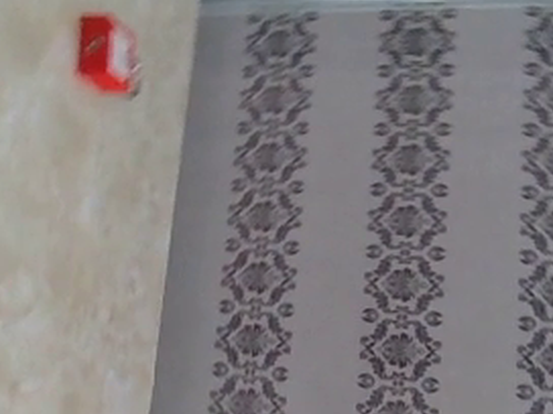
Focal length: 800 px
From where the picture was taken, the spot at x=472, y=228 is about 732 millimetres away.
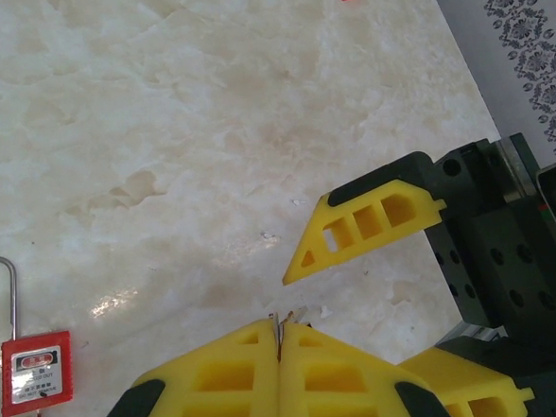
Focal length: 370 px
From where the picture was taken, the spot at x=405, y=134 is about 504 millimetres away.
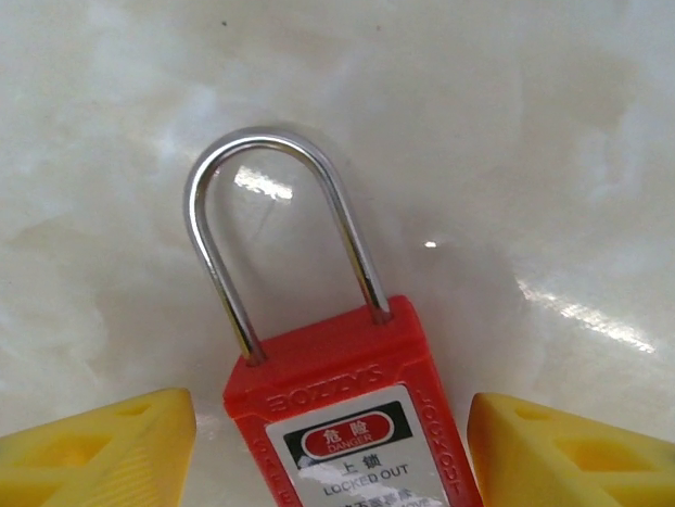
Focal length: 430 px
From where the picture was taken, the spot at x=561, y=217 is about 88 millimetres away.
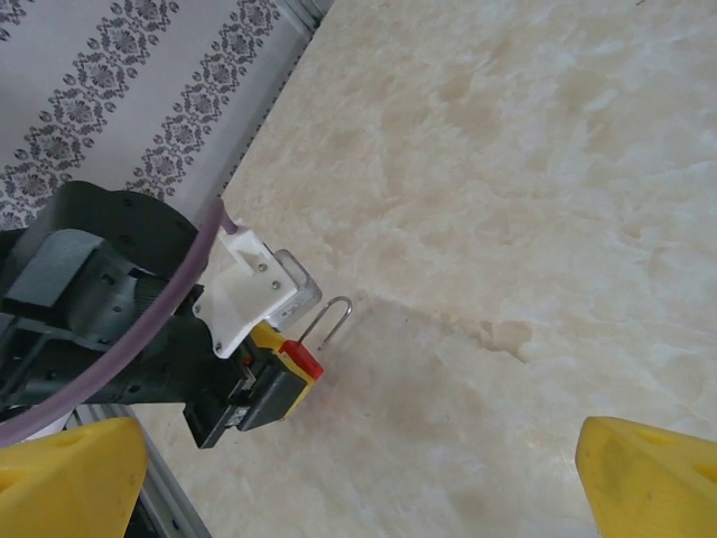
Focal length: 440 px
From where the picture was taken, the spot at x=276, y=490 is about 385 millimetres away.
